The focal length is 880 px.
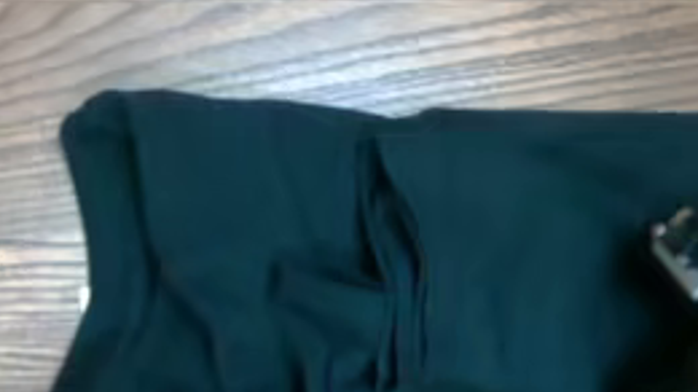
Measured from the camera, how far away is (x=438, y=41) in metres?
0.482

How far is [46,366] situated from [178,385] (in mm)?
63

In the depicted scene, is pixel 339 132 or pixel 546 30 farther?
pixel 546 30

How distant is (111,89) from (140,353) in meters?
0.133

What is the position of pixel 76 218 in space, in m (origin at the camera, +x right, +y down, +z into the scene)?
(-0.133, 0.011, 0.423)

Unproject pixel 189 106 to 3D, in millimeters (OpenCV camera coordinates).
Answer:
(-81, -45, 440)

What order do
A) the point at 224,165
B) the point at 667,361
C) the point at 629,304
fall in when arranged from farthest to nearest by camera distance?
1. the point at 629,304
2. the point at 224,165
3. the point at 667,361

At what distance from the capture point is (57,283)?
1.362ft

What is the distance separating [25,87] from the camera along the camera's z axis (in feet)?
1.415

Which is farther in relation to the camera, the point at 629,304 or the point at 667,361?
the point at 629,304

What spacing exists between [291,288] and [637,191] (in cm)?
20.1

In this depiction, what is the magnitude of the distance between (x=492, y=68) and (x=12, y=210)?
26.3 cm

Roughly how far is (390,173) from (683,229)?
14.4 cm

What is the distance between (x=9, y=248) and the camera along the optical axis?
0.414 meters

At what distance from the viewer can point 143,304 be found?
41.0cm

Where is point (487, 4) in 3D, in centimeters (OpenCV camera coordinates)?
(7.8, -10.8, 49.3)

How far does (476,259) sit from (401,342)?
0.201ft

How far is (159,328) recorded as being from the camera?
0.409 metres

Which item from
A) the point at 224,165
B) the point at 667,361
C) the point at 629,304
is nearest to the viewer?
the point at 667,361

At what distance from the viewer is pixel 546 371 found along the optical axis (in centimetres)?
45.1

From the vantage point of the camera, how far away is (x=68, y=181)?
1.399 ft

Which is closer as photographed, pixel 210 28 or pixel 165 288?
pixel 165 288

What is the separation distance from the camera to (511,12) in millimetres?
495
